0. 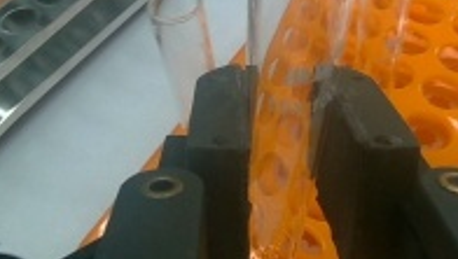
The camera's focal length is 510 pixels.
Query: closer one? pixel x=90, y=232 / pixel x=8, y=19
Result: Pixel x=90, y=232 is closer.
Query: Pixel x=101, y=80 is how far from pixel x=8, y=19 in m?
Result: 0.06 m or so.
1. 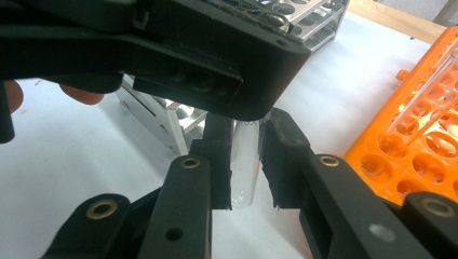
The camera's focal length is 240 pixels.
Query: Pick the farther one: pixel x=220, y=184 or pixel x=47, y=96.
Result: Pixel x=47, y=96 is the more distant one.
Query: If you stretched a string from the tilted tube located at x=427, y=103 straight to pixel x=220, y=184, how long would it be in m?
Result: About 0.17 m, straight-line.
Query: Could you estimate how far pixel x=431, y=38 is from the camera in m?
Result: 0.32 m or so.
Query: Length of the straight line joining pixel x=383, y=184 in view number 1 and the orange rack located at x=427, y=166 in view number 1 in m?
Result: The distance is about 0.04 m.
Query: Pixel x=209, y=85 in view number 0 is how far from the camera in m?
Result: About 0.09 m.
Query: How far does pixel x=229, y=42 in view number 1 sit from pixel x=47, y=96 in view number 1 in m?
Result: Just about 0.27 m.
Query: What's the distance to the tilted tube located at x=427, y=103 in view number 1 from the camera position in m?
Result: 0.17 m, roughly.
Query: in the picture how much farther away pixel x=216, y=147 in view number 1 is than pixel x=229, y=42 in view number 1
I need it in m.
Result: About 0.03 m further away.
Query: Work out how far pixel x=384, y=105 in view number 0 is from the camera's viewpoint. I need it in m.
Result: Its depth is about 0.09 m.
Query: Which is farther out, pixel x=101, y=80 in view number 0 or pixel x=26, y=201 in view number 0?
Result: Pixel x=101, y=80 in view number 0 is farther.
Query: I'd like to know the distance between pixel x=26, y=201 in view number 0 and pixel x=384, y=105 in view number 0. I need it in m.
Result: I get 0.19 m.
